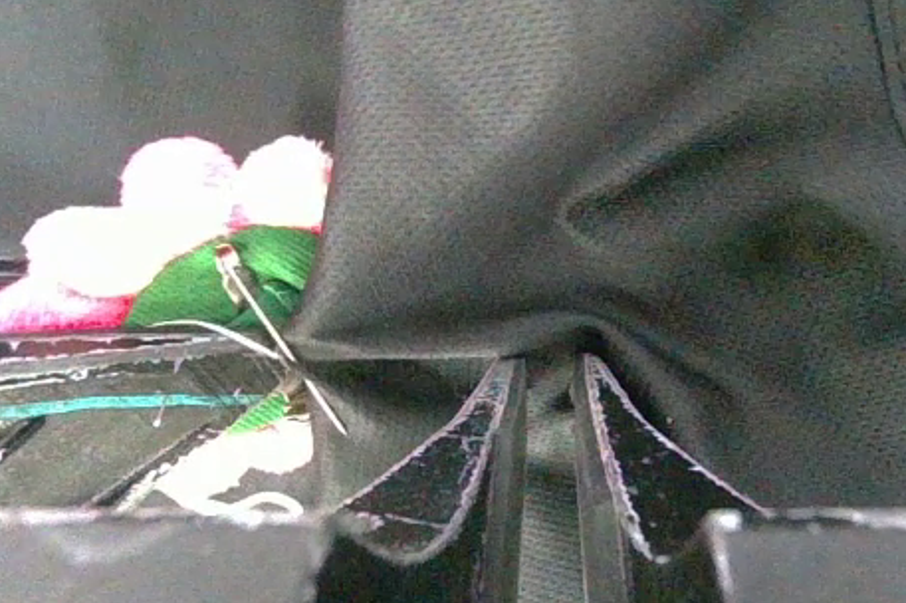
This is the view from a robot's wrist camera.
From the end effector fingertips to the pink pompom at pixel (24, 306) it is 3.4in.
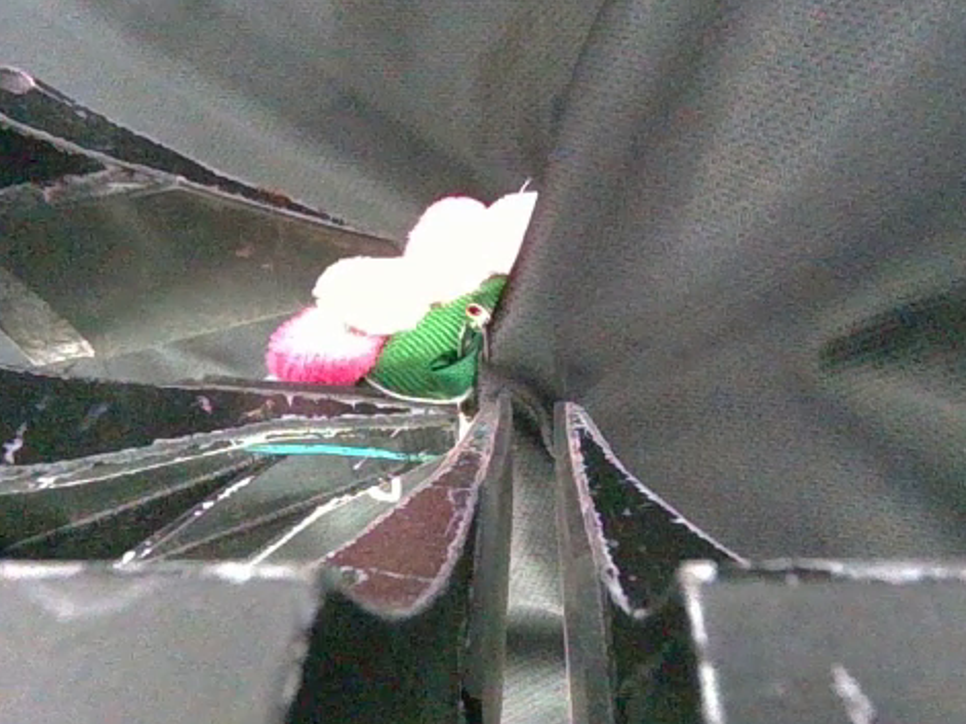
From the end effector fingertips to the pink pompom at pixel (312, 347) it is 1.7in.
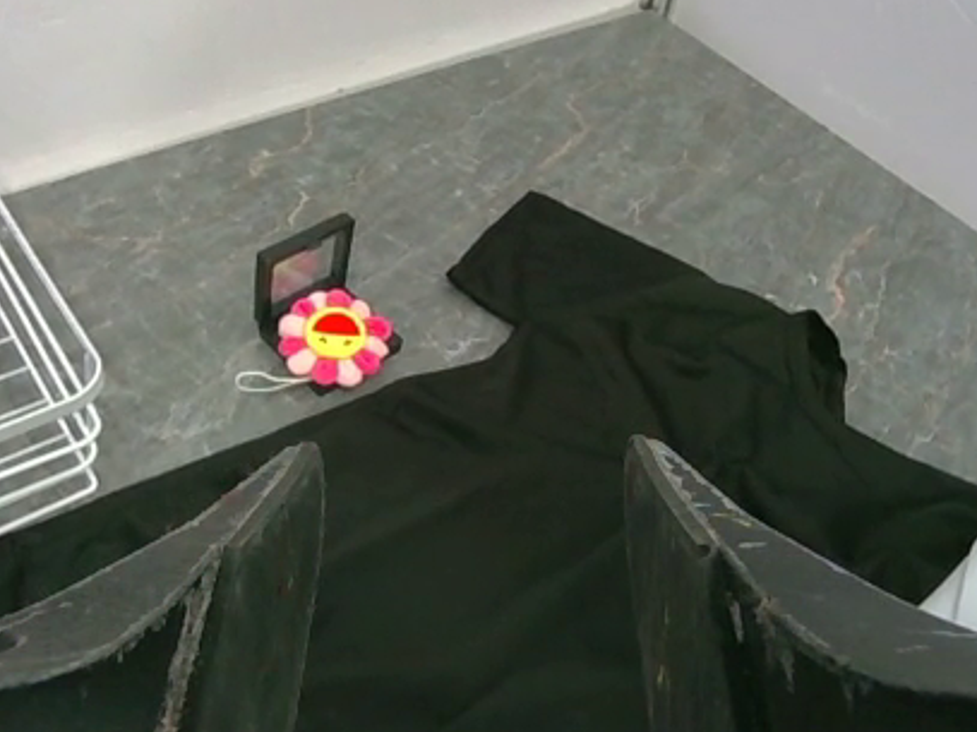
From the end effector fingertips to the black shirt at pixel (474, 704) it is 14.3in.
